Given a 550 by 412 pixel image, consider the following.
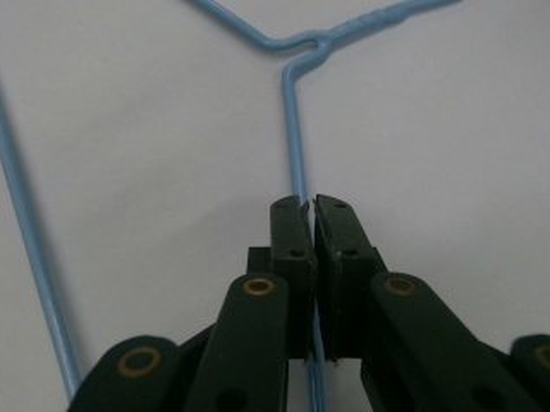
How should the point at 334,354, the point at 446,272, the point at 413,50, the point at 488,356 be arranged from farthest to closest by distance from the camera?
the point at 413,50 → the point at 446,272 → the point at 334,354 → the point at 488,356

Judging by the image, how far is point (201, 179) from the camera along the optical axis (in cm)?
12.5

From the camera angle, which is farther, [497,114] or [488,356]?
[497,114]

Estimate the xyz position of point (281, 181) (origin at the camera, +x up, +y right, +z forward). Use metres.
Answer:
(0.008, 0.002, 0.124)

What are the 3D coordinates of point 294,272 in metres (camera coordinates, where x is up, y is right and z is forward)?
(-0.013, 0.004, 0.073)

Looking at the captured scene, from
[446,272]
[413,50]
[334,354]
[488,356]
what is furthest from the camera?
[413,50]

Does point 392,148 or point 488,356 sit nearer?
point 488,356

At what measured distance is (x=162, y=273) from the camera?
115mm

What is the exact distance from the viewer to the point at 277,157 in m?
0.126

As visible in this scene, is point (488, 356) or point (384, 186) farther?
point (384, 186)

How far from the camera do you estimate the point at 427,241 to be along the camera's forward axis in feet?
0.383

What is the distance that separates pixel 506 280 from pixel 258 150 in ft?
0.286

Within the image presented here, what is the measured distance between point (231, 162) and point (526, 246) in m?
0.097

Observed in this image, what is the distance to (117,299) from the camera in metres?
0.113

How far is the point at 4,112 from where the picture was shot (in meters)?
0.134

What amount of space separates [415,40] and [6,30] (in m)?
0.159

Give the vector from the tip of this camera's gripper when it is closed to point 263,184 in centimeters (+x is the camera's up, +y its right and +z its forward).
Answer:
(1.5, -1.2, 1.0)

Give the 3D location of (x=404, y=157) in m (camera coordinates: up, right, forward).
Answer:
(0.016, 0.043, 0.125)

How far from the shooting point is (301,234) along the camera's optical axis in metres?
0.080

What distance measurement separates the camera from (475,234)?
0.117m

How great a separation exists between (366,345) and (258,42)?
0.114 m

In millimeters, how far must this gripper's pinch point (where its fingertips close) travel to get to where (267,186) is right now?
20

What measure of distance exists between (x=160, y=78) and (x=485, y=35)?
12.2 cm

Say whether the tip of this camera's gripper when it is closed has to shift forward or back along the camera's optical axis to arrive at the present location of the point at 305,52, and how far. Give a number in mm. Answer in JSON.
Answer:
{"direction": "forward", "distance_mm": 26}

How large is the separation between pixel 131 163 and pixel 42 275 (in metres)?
0.045

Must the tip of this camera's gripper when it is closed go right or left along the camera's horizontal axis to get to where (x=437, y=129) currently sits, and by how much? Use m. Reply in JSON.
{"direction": "right", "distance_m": 0.047}

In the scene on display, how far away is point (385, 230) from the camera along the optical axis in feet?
0.387
